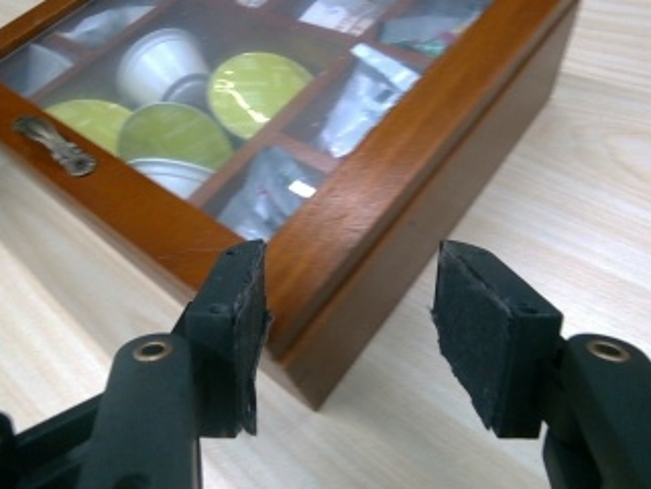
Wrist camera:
What distance separates pixel (17, 251) from the camera?
Answer:
23.0 cm
What distance separates pixel (68, 56) from the camera?
Answer:
23.0 cm
What distance separates pixel (416, 223) from the camera?
Answer:
14.8 cm
What distance separates pixel (507, 174) from the camera?
Answer:
20.6 cm
What distance separates pixel (593, 345) from the camera?
Answer:
6.8 cm
What distance separates pixel (593, 237) from the camera?
Answer:
18.1 cm
